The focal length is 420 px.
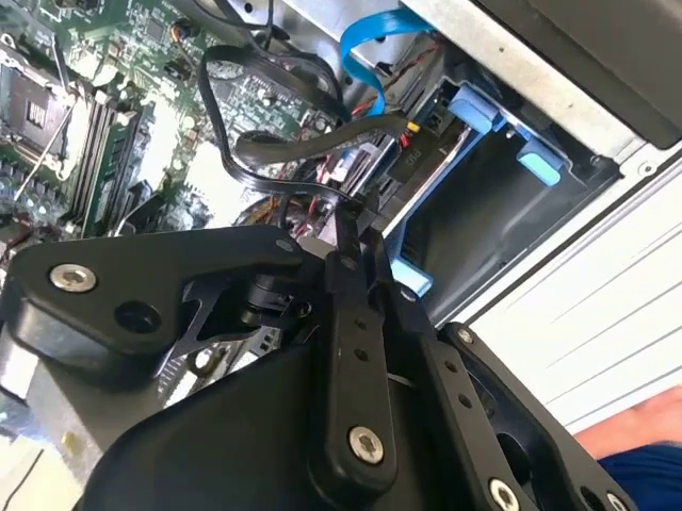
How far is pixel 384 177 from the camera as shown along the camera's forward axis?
0.17m

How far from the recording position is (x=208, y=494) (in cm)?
5.7

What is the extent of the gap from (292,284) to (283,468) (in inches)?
2.10

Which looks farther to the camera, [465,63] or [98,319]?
[465,63]

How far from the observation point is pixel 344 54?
0.15 m

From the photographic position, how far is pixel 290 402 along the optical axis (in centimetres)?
7.6

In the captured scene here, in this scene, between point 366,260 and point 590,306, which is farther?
point 590,306

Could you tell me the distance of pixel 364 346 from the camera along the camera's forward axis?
0.288 ft

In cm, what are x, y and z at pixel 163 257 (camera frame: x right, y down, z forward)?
(-3.7, 0.1, 8.9)

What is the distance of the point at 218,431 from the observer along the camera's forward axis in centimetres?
6.5

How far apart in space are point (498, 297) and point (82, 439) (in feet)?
0.51

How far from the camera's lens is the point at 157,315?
2.98 inches

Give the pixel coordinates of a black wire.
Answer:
(277, 160)

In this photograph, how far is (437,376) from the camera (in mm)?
88

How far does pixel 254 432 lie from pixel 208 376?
36.2cm

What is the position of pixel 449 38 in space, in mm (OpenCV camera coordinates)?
(33, -65, 127)

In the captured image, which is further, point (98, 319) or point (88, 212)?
point (88, 212)

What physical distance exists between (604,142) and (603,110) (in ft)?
0.03
